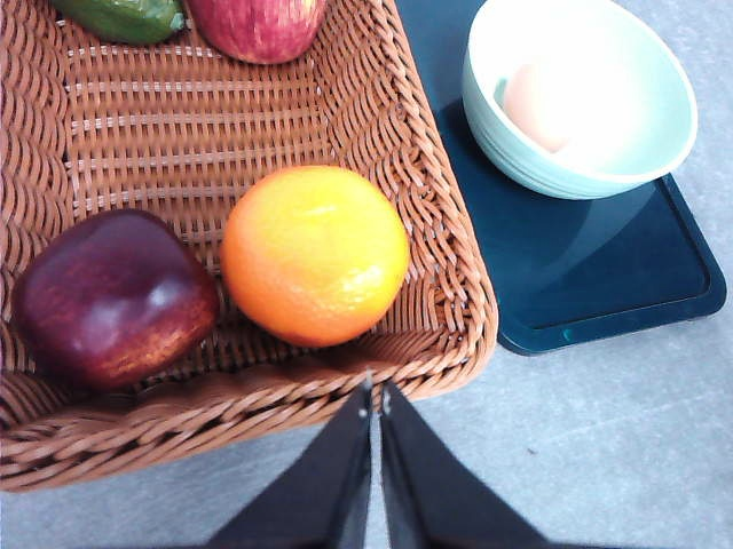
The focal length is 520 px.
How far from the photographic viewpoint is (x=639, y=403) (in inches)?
11.25

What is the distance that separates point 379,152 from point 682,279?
0.680ft

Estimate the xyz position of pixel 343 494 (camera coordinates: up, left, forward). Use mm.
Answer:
(-33, 6, 79)

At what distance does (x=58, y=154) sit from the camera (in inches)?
9.53

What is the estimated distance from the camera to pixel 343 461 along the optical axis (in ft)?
0.291

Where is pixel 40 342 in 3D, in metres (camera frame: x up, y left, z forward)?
(-0.023, 0.111, 0.171)

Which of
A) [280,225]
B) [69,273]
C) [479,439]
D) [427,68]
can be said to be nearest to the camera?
[69,273]

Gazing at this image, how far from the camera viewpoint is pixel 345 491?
0.262ft

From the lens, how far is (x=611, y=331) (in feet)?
0.955

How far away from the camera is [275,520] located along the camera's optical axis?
0.073 m

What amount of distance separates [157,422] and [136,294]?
4.3cm

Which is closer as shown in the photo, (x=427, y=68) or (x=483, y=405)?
(x=483, y=405)

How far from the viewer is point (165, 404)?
0.181m

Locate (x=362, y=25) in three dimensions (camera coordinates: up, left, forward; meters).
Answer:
(0.130, 0.010, 0.273)

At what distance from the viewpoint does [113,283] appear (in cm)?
17.2

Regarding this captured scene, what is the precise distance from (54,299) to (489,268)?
8.16 inches

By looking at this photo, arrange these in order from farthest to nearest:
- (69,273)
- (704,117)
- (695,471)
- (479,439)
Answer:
(704,117) > (695,471) > (479,439) > (69,273)

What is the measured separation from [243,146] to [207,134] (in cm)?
1.8

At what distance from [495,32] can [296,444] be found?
24.9 centimetres

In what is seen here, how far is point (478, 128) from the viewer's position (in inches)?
11.22

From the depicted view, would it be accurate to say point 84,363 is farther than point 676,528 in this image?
No

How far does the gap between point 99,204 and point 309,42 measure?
0.443 feet

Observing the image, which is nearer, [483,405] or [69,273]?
[69,273]
